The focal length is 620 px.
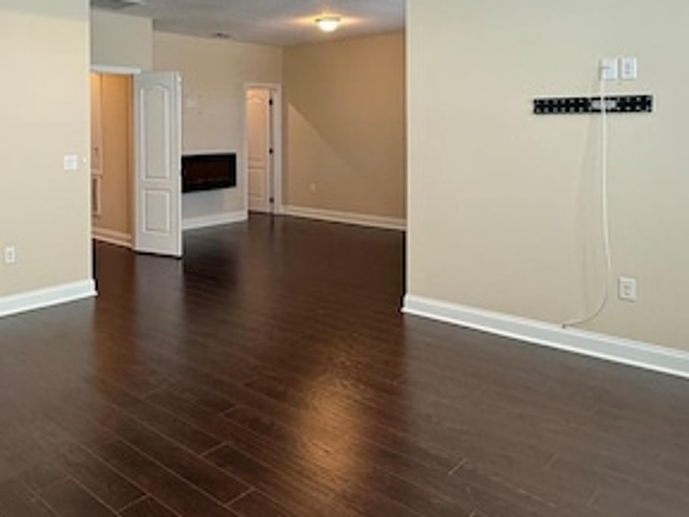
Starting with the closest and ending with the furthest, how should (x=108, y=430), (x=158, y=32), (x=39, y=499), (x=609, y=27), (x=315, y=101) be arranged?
(x=39, y=499)
(x=108, y=430)
(x=609, y=27)
(x=158, y=32)
(x=315, y=101)

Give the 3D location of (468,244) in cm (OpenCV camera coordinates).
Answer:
(84, -16, 482)

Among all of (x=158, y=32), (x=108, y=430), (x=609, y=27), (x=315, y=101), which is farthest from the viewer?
(x=315, y=101)

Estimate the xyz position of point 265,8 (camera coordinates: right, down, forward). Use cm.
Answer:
(-84, -267, 617)

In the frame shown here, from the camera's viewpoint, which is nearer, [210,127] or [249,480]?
[249,480]

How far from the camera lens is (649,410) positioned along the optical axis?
3.74m

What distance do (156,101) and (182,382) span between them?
399cm

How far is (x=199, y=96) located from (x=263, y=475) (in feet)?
21.9

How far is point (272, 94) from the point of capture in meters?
9.70

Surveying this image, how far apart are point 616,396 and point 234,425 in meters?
2.08

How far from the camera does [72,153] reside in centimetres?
482

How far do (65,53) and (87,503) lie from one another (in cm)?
360

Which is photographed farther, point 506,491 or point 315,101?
point 315,101

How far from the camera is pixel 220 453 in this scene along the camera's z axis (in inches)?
115

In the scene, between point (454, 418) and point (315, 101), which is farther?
point (315, 101)

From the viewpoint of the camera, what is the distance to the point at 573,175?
14.2ft

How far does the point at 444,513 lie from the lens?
2.67 metres

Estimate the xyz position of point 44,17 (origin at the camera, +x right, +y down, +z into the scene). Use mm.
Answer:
(-2415, -1920, 4336)

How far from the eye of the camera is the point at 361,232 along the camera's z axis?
8.79 meters

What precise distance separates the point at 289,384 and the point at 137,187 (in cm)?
416

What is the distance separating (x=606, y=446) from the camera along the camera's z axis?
10.9 feet

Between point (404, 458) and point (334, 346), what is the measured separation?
1393 mm

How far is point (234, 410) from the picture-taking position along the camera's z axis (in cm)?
333
